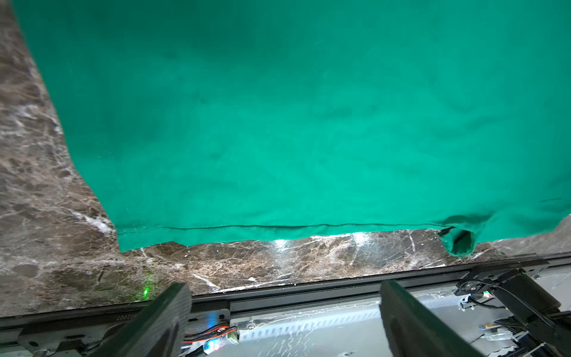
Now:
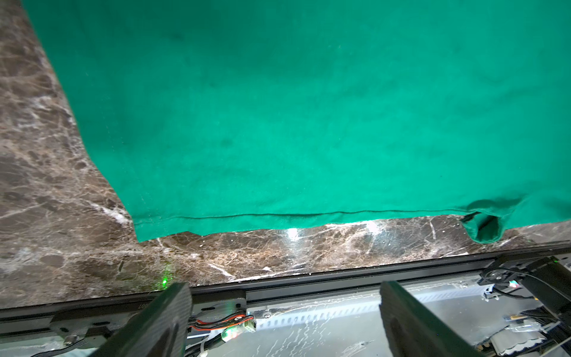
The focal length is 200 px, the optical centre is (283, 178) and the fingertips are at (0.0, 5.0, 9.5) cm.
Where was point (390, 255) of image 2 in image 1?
[372, 266]
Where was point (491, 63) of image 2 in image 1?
[462, 94]
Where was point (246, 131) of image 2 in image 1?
[236, 146]
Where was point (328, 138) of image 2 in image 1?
[314, 155]
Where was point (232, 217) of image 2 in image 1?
[219, 228]
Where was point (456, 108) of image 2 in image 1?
[431, 131]
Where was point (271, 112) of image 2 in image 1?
[260, 128]
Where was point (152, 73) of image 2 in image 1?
[144, 87]
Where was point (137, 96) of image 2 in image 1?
[128, 108]
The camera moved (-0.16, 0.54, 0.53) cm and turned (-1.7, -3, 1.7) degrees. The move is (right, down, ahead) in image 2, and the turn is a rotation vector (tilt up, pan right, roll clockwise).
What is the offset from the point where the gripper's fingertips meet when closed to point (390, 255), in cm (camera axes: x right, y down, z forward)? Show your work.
Same point in image 1: (372, 266)
Lens distortion: small
Corrected for the turn = (372, 266) rotated by (1.7, 3, -1.7) degrees = (386, 258)
Shift in x = 386 - 390 = -4 px, too small to triangulate
Depth: about 26.6 cm
Right of the camera: about 14.2 cm
Down from the camera: about 9.5 cm
From the fingertips = (right, down, depth) - fingertips = (14.2, 9.5, 26.6) - (0.0, 5.0, 9.5) = (14.2, 4.5, 17.1) cm
If I closed now, would that point be between the fingertips? no
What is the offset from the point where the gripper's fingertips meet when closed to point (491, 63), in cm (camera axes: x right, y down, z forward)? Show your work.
Same point in image 1: (462, 94)
Lens distortion: small, but non-square pixels can throw off triangulation
Depth: about 14.0 cm
Right of the camera: about 14.6 cm
Down from the camera: about -7.6 cm
From the fingertips = (right, down, depth) - fingertips = (14.6, -7.6, 14.0) - (0.0, 5.0, 9.5) = (14.6, -12.6, 4.5) cm
If I closed now, would that point be between the fingertips? no
